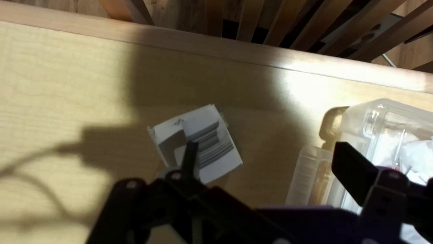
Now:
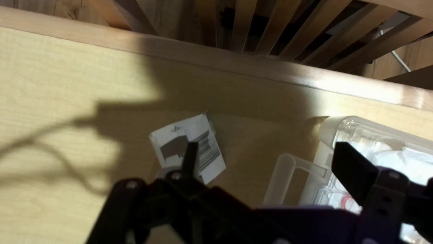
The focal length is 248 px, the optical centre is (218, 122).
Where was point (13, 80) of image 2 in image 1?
[4, 77]
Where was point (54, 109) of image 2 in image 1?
[50, 108]
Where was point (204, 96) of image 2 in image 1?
[215, 88]
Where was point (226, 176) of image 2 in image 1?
[241, 176]
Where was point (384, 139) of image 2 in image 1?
[410, 129]
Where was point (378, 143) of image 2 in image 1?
[405, 133]
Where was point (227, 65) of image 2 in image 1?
[238, 55]
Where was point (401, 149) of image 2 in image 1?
[430, 139]
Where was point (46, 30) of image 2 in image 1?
[43, 22]
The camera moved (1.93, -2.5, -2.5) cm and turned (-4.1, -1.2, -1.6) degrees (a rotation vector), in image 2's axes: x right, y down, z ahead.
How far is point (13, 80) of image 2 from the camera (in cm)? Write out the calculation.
Same point in image 1: (4, 77)
Lens distortion: small
Without the rotation = (4, 77) rotated by (4.1, 1.2, 1.6) degrees = (11, 53)
Shift in y = 53 - 80 = -27 px
Pixels from centre = 53 - 122 = -69 px
Depth = (focal length * move down - pixels from centre * move ahead) / shift = (248 * (-2.5) - (-69) * (-2.5)) / (-27) = (-620 - 172.5) / (-27) = -792.5 / (-27) = 29.4 cm
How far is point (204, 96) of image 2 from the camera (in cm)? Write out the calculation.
Same point in image 1: (215, 88)
Lens distortion: small
Without the rotation = (215, 88) rotated by (4.1, 1.2, 1.6) degrees = (221, 70)
Shift in y = 70 - 96 = -26 px
Pixels from centre = 70 - 122 = -52 px
Depth = (focal length * move down - pixels from centre * move ahead) / shift = (248 * (-2.5) - (-52) * (-2.5)) / (-26) = (-620 - 130) / (-26) = -750 / (-26) = 28.8 cm
